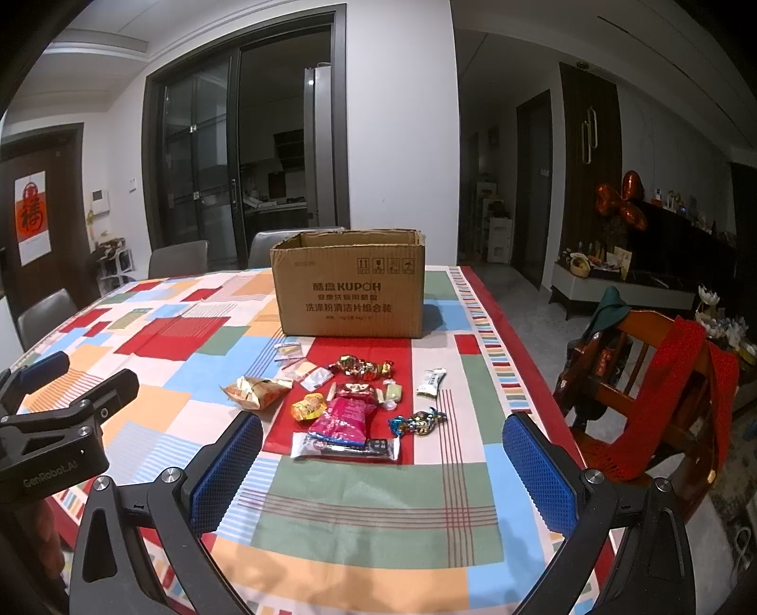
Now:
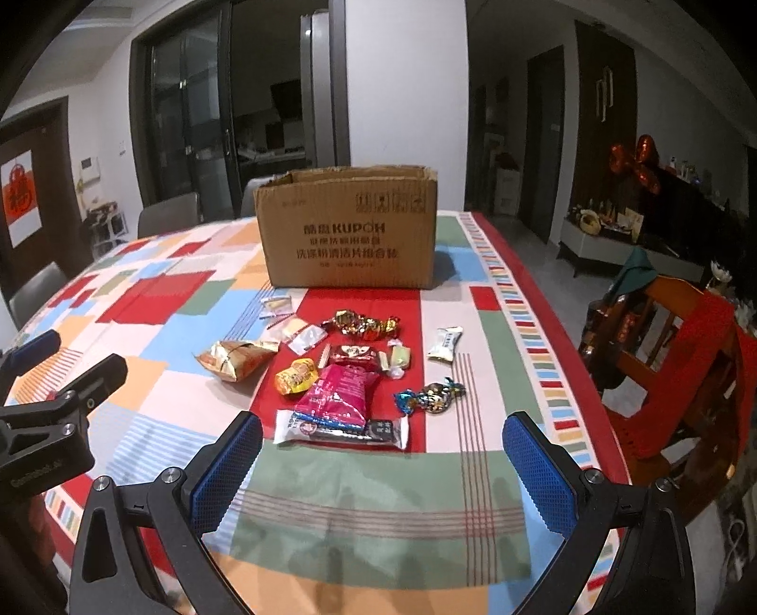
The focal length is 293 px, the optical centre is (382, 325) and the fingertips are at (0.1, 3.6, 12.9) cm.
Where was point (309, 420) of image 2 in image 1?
[320, 439]
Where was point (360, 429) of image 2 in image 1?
[361, 445]
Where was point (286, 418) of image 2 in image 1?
[301, 438]
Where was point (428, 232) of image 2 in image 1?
[417, 291]
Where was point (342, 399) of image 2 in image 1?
[347, 422]
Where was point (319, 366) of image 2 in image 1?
[327, 399]
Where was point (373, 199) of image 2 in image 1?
[371, 263]
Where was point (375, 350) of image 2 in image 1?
[373, 387]
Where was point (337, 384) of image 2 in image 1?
[342, 412]
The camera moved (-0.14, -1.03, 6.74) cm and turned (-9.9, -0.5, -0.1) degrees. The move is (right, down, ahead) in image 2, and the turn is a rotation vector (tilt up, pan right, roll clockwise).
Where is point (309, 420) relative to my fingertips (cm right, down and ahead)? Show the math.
Match in image 1: (320, 439)
Lens distortion: too large to triangulate
Depth ~ 21.3 cm
Right of the camera ~ -5.7 cm
Down from the camera ~ 7.4 cm
Offset = (right, down, depth) - fingertips = (-5.7, 7.4, 21.3) - (0.1, 3.6, 12.9) = (-5.8, 3.8, 8.4) cm
Between the fingers? no
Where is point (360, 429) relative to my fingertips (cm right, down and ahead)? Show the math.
Match in image 1: (361, 445)
Lens distortion: too large to triangulate
Depth ~ 20.3 cm
Right of the camera ~ -1.6 cm
Down from the camera ~ 7.5 cm
Offset = (right, down, depth) - fingertips = (-1.6, 7.5, 20.3) - (0.1, 3.6, 12.9) = (-1.7, 3.9, 7.4) cm
Between the fingers? no
